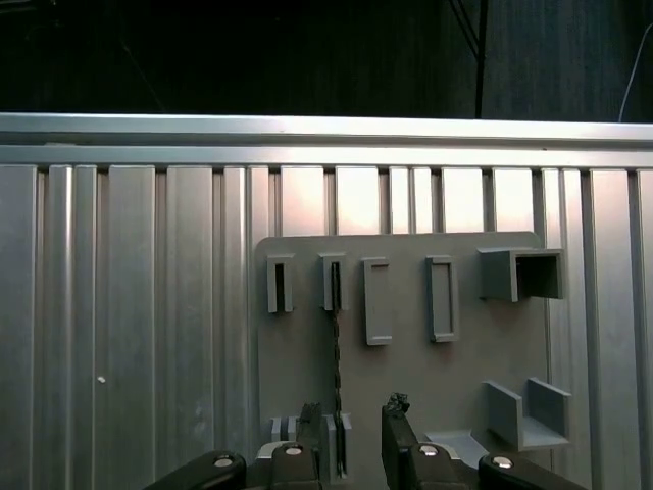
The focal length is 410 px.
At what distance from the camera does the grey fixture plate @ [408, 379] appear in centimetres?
About 28.4 centimetres.
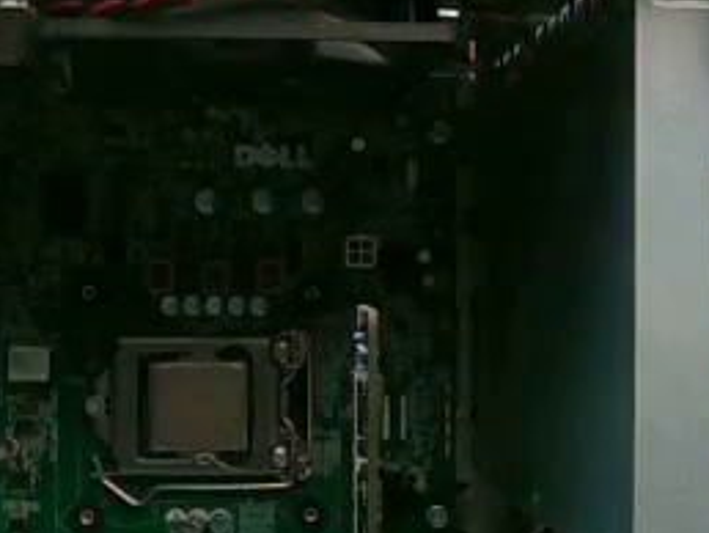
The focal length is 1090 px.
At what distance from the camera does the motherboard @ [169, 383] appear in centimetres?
About 36.1 centimetres.
